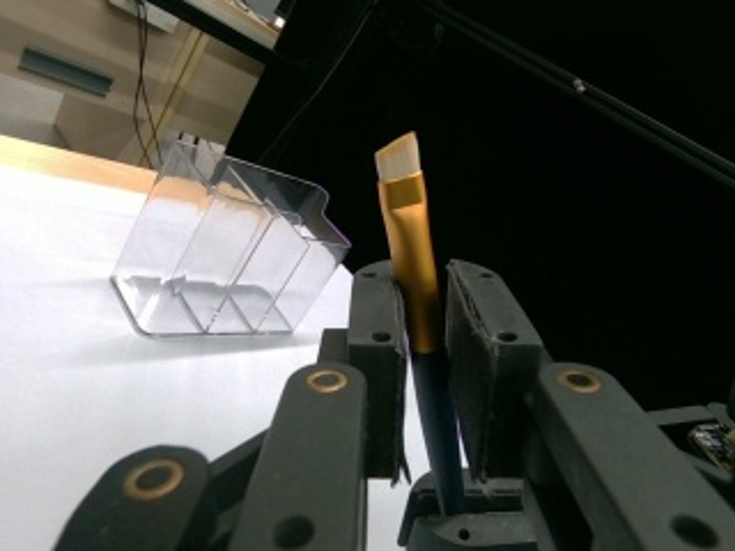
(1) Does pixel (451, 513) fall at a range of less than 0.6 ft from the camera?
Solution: Yes.
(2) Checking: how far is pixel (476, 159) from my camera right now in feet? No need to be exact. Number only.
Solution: 3
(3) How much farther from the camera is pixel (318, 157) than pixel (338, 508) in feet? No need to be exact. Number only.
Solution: 4
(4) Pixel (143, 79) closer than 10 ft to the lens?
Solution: Yes.
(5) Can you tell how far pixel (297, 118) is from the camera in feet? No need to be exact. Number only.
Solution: 4
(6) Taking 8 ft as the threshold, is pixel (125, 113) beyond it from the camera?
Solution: No.
